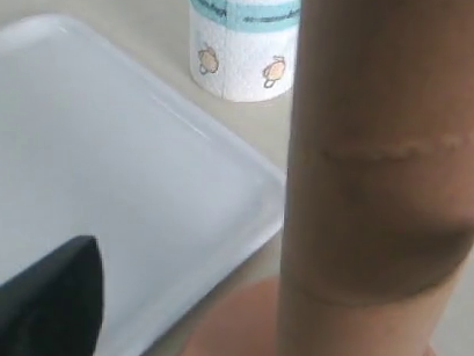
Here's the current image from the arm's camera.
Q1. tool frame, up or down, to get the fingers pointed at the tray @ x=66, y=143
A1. down

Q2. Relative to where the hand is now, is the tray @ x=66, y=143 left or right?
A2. left

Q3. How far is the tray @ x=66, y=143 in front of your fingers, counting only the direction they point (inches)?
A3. 9.0 inches

